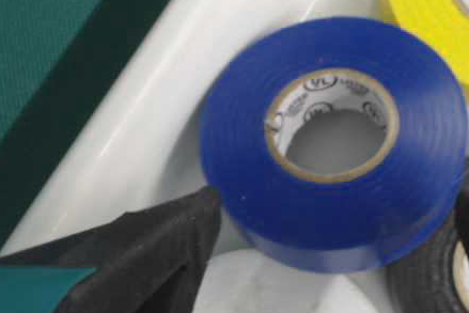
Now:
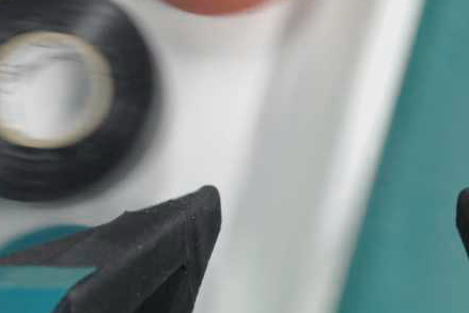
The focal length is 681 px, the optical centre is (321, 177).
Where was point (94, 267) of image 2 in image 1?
on the gripper
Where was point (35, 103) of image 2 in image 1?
out of view
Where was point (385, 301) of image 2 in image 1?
out of view
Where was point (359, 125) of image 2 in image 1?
out of view
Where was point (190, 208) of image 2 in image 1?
on the gripper
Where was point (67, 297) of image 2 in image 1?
on the gripper
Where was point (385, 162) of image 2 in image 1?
out of view
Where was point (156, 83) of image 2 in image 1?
out of view
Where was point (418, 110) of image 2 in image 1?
out of view
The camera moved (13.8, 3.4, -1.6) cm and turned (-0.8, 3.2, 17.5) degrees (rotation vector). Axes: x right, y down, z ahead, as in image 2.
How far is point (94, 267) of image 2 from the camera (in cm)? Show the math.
Same point in image 1: it moves with the camera, so can't triangulate
Depth ≈ 10.7 cm
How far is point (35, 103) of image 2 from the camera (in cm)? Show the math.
Same point in image 1: out of view, so can't triangulate
Depth ≈ 22.6 cm
